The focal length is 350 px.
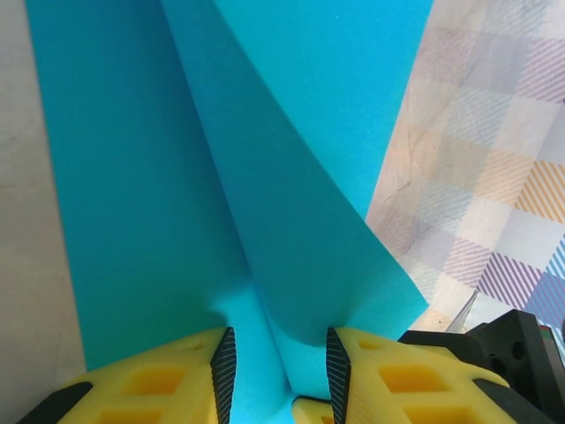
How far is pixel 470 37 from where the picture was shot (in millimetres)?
141

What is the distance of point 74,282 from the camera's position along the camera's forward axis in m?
0.057

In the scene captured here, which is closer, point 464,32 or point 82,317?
point 82,317

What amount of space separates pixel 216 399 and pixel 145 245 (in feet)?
0.118

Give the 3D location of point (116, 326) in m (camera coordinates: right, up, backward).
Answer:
(-0.031, -0.022, -0.067)

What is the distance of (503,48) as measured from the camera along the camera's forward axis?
0.181m

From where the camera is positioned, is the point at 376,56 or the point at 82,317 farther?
the point at 376,56

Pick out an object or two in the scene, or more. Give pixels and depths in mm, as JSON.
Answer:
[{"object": "paper", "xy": [266, 177], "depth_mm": 72}]

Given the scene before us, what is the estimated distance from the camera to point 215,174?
6.9cm

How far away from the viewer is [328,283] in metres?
0.088

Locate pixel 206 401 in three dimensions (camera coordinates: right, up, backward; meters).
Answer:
(-0.013, -0.034, -0.062)

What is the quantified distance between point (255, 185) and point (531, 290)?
0.713m

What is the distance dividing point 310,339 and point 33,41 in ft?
0.303

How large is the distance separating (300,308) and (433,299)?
0.899 ft

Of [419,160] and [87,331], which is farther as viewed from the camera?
[419,160]

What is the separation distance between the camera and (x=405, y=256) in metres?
0.195

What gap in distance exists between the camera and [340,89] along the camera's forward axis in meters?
0.085

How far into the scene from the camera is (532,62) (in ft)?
0.797
